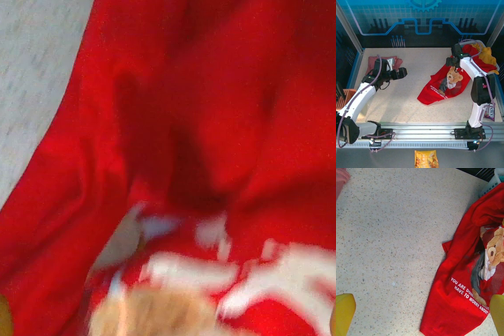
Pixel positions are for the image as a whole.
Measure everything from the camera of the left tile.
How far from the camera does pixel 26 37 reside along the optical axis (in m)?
0.23

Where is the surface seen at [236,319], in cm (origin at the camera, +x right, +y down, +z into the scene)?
(2.7, 5.9, 13.0)

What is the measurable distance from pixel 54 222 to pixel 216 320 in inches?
4.45

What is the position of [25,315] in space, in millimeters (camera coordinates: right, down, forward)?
(-81, 84, 191)

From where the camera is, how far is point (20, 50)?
22.4 cm

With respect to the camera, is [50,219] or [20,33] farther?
[20,33]

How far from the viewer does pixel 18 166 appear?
0.21 metres

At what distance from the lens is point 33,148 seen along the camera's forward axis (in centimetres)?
21.4

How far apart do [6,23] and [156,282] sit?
7.82 inches

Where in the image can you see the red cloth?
(234, 111)

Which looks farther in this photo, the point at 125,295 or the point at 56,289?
the point at 56,289

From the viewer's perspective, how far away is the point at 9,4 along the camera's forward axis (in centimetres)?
22.9

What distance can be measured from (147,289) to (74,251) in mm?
83

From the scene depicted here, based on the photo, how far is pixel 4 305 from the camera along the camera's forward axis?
90 millimetres

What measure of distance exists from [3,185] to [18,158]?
1.9cm

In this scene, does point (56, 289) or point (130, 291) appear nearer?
point (130, 291)

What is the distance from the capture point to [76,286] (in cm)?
19.1

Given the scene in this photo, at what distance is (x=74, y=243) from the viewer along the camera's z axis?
193mm
